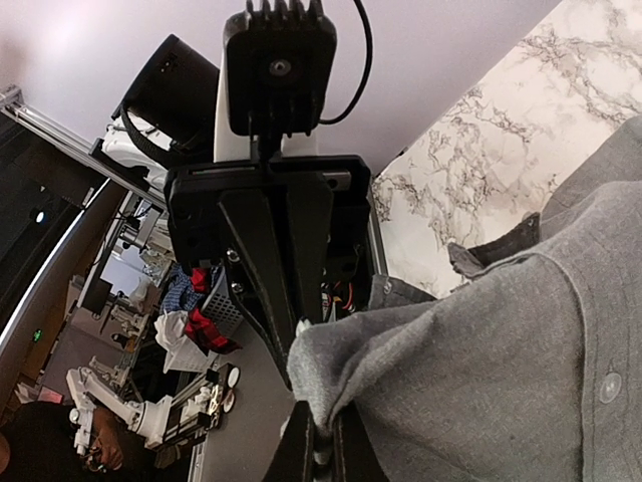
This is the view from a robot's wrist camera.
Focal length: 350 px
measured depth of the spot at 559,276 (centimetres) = 14.3
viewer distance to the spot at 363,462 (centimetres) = 6.2
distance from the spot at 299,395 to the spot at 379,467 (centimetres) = 3.3
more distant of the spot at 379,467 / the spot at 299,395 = spot at 299,395
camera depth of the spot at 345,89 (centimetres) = 53.5
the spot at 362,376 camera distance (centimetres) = 8.7
